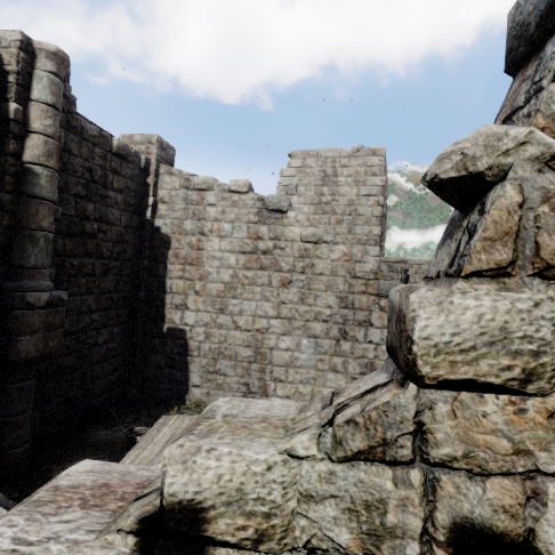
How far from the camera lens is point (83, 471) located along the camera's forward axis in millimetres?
2606

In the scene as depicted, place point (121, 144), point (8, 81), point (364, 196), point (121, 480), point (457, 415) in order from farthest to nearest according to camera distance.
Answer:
1. point (364, 196)
2. point (121, 144)
3. point (8, 81)
4. point (121, 480)
5. point (457, 415)

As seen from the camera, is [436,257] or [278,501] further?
[436,257]

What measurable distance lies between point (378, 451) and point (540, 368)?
33.4 inches

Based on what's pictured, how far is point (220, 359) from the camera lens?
11.4m

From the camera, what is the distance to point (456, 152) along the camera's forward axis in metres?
2.00

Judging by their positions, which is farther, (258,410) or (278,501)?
(258,410)

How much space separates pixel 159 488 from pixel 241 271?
9.27 metres

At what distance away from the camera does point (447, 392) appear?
1.72 metres

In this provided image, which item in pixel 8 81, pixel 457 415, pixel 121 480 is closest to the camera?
pixel 457 415

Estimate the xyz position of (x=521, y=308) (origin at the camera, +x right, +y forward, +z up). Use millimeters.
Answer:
(1135, 1652, -147)

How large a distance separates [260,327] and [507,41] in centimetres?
954

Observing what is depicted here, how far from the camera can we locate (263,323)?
11.2 metres

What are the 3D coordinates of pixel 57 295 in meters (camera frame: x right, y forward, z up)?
(-4.37, 7.47, -0.36)

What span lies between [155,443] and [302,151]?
1326 cm

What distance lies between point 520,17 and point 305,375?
32.3 feet

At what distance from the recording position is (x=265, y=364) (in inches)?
439

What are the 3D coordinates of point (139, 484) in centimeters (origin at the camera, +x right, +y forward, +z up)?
(-91, 246, -138)

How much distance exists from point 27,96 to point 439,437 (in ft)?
28.9

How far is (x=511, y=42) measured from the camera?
2381mm

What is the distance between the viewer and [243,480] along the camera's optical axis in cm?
180

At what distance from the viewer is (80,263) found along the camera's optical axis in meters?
9.24
